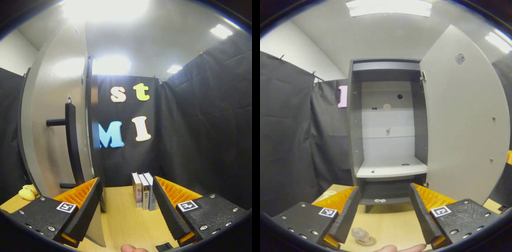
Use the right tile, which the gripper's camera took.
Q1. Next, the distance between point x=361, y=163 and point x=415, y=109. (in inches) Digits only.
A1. 21

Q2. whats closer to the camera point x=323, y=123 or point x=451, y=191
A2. point x=451, y=191

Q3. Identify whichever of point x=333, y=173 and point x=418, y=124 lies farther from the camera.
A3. point x=333, y=173

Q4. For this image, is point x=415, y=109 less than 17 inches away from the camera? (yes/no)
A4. no

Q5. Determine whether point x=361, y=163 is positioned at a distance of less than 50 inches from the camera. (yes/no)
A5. yes

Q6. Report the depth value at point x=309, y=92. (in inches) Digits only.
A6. 48

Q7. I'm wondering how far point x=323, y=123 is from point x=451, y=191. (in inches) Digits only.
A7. 51

